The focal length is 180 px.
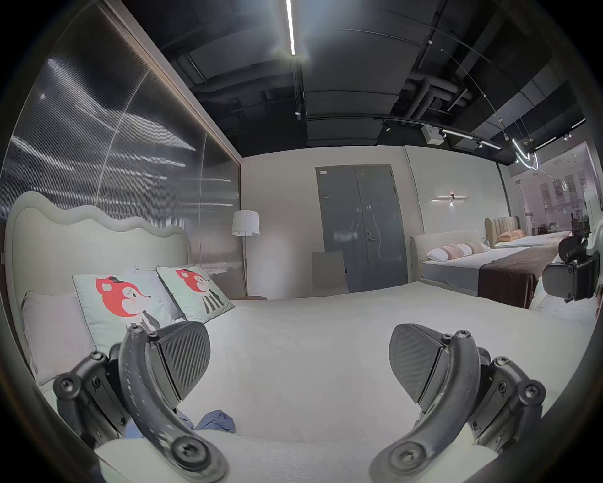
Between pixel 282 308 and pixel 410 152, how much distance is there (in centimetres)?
371.1

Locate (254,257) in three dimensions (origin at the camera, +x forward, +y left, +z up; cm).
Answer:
(287.4, 78.6, -26.7)

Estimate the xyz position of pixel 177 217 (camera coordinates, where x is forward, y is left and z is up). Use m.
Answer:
(1.380, 1.151, 0.222)

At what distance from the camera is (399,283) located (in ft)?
9.16

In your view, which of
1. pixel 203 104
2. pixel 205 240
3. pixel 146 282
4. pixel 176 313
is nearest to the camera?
pixel 146 282

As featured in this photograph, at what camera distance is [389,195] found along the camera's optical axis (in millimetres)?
2897

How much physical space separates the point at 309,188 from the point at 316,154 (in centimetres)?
69.1

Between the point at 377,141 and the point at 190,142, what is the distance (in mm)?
3213

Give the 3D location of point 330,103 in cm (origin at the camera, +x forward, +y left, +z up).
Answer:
(194.8, -38.6, 186.8)

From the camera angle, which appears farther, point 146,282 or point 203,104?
point 203,104

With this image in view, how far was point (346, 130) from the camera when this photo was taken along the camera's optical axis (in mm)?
2562

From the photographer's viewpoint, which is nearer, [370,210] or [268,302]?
[268,302]

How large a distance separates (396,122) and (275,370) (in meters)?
4.49

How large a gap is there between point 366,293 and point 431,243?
87.39 inches

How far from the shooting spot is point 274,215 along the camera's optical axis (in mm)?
2948

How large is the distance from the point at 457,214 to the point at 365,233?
220.5cm

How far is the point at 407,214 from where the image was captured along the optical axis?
285.1 cm

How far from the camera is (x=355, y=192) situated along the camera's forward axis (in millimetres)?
2930

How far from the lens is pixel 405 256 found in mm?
2813

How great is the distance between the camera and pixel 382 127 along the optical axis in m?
2.42

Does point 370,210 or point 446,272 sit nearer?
point 446,272

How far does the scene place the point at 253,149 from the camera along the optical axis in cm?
309.3

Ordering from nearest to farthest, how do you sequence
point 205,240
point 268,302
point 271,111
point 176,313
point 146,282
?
1. point 146,282
2. point 176,313
3. point 268,302
4. point 205,240
5. point 271,111
